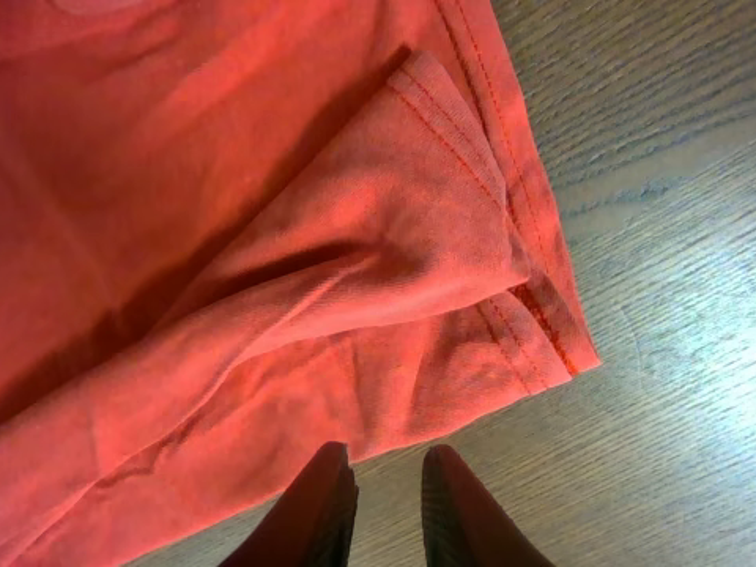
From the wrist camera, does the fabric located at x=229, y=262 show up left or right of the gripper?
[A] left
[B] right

[A] left

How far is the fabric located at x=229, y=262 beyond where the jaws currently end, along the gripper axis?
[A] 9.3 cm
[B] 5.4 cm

[A] 9.3 cm

